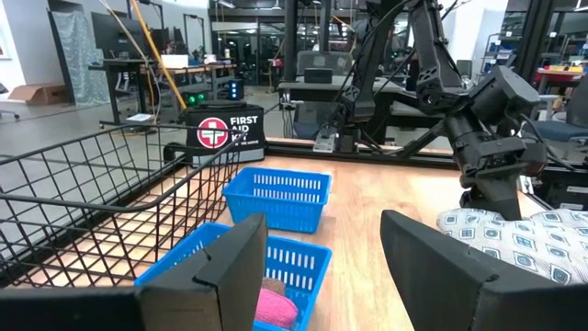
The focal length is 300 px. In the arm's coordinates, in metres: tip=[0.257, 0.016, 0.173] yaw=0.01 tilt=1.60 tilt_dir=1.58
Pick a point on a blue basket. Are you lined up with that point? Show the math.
Blue basket: pixel (266, 188)
Going straight down, the gripper lands: below the image
Gap right in the image ≈ -0.057 m
Gap up in the image ≈ 0.378 m
Image right, in the arm's axes = (cos(yaw), sin(yaw)) = (cos(0.01), sin(0.01)) = (1.000, 0.010)
Image up, in the arm's axes = (-sin(yaw), cos(yaw)) = (-0.010, 1.000)
Move = gap right × image right + gap up × image up = -0.057 × (1.000, 0.010) + 0.378 × (-0.010, 1.000) = (-0.061, 0.377) m
Goal = tip + move = (0.257, 0.016) + (-0.061, 0.377) = (0.196, 0.393) m
Distance to move = √((-0.061)² + 0.377²) = 0.382 m
Lined up (within 0.02 m)? 0.382 ≥ 0.02, so no
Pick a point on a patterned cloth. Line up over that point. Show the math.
Patterned cloth: pixel (539, 243)
Going straight down, the gripper lands: below the image
Gap right in the image ≈ 0.264 m
Gap up in the image ≈ 0.187 m
Image right, in the arm's axes = (cos(yaw), sin(yaw)) = (cos(0.01), sin(0.01)) = (1.000, 0.010)
Image up, in the arm's axes = (-sin(yaw), cos(yaw)) = (-0.010, 1.000)
Move = gap right × image right + gap up × image up = 0.264 × (1.000, 0.010) + 0.187 × (-0.010, 1.000) = (0.262, 0.190) m
Goal = tip + move = (0.257, 0.016) + (0.262, 0.190) = (0.519, 0.206) m
Distance to move = √(0.262² + 0.190²) = 0.324 m
Lined up before the move (within 0.02 m)? 0.324 ≥ 0.02, so no
